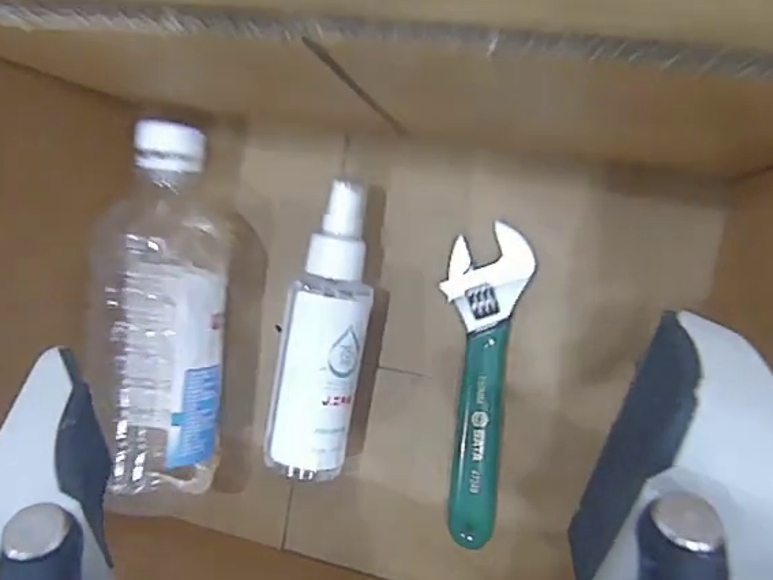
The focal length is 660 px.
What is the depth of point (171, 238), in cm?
29.4
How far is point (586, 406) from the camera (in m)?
0.301
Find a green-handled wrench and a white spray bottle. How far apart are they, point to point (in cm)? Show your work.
Green-handled wrench: at (479, 385), depth: about 30.2 cm
White spray bottle: at (327, 341), depth: about 29.5 cm
Gap across the image: about 7.2 cm
Depth gap = 30.2 - 29.5 = 0.7 cm
Total distance = sqrt(gap across the image^2 + depth gap^2) = sqrt(7.2^2 + 0.7^2) = 7.2 cm
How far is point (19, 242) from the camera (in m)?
0.271
